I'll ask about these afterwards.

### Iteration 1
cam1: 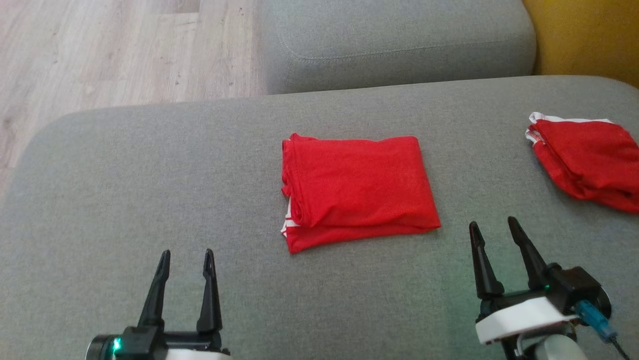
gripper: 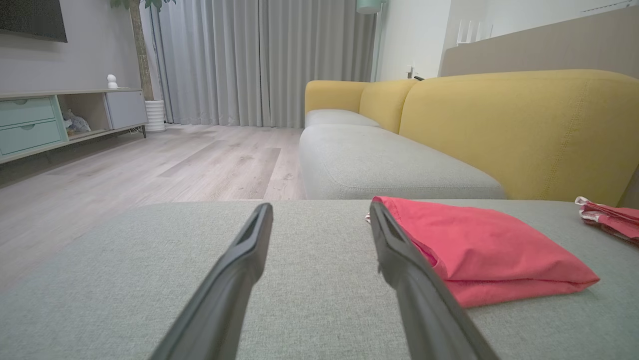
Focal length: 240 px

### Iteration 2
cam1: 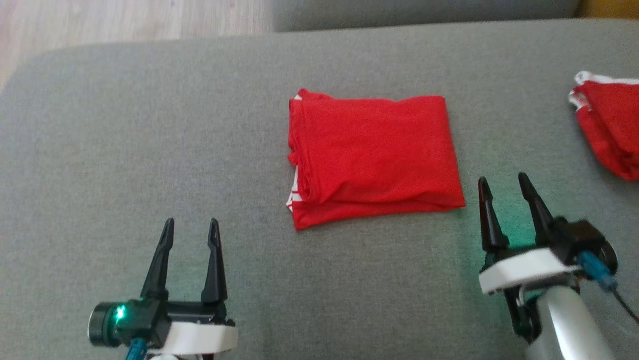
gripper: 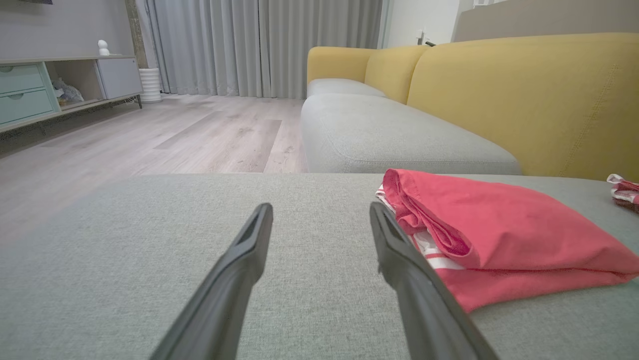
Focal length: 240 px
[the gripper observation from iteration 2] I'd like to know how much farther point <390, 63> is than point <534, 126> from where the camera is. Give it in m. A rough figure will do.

1.2 metres

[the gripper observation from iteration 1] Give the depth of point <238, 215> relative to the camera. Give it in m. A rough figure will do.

0.4 metres

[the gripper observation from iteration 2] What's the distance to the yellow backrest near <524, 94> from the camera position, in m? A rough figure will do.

0.7 metres

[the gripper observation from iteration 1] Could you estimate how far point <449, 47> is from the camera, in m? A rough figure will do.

1.7 metres

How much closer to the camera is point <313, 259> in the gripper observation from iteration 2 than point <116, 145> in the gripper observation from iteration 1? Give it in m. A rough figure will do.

2.0 metres

